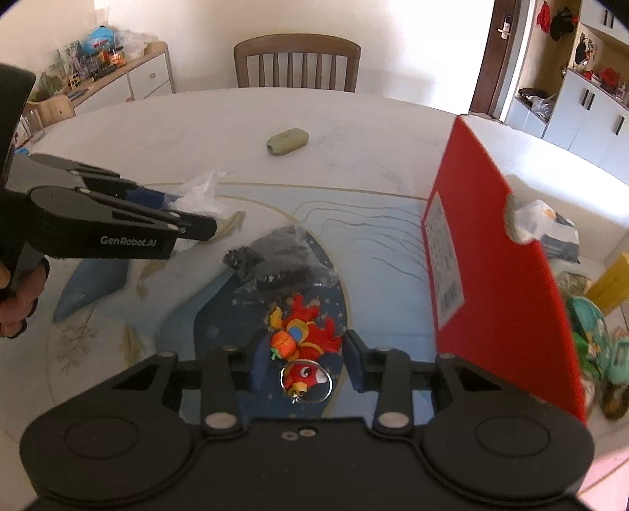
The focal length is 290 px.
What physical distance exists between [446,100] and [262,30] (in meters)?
0.807

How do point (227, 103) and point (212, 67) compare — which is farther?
point (212, 67)

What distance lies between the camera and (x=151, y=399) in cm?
6.0

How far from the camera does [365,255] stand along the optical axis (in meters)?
0.228

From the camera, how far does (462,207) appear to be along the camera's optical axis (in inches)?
6.37

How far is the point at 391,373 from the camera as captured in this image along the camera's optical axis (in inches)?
3.21

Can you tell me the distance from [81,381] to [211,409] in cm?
17.5

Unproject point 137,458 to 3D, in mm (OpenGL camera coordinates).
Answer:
(-32, -35, -39)

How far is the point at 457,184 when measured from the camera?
170mm

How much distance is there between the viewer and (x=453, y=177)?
0.176 meters

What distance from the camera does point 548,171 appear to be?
6.95 inches

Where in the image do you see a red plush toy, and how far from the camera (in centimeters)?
(305, 334), 14.7 centimeters

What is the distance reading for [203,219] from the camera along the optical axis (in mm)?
190

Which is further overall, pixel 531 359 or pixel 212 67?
pixel 212 67

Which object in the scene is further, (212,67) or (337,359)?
(212,67)

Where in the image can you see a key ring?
(307, 383)

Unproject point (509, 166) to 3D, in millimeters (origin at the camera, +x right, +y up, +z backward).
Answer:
(161, 82, -184)

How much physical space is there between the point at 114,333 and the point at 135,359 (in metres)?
0.030

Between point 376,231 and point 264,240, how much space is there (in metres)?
0.094
